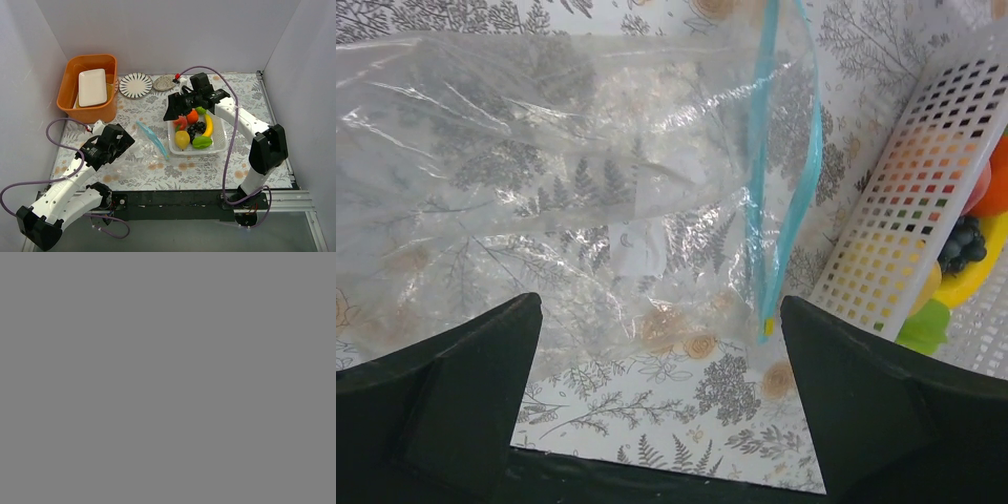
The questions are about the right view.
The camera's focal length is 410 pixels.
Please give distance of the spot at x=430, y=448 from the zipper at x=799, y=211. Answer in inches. 10.2 inches
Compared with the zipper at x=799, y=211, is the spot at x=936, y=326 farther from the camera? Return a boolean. True
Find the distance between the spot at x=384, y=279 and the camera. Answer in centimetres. 22.3 centimetres
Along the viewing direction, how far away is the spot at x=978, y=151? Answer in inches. 10.3 inches
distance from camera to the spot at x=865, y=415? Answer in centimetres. 8.8 centimetres
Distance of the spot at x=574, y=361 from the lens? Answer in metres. 0.288 metres
